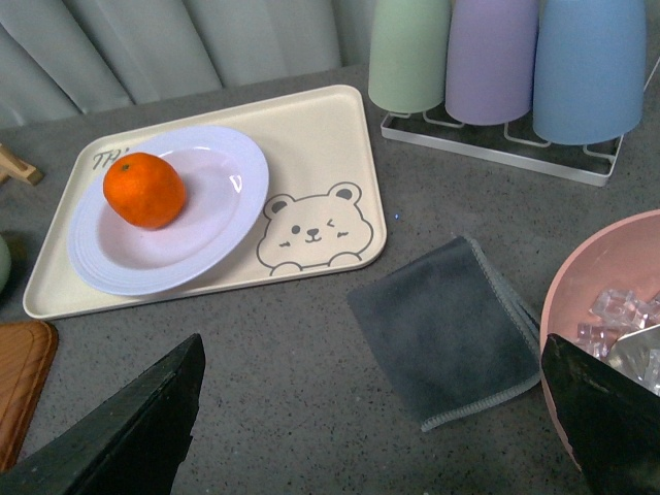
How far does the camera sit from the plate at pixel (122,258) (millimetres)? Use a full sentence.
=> In this image, the depth of the plate at pixel (122,258) is roughly 417mm.
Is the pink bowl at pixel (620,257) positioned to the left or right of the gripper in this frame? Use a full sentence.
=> To line up with the pink bowl, the gripper must shift right.
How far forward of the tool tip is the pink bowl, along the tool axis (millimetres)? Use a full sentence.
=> Along the tool axis, the pink bowl sits beyond the tool tip by 153mm.
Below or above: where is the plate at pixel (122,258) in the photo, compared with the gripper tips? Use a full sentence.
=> In the photo, the plate at pixel (122,258) is above the gripper tips.
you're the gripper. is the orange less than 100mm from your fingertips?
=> Nope
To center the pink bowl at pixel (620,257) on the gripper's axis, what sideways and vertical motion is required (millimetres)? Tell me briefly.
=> It's 180mm right and 66mm down in the gripper's frame.
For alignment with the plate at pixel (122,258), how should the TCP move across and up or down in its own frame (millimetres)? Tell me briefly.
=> It's 221mm left and 144mm down in the gripper's frame.
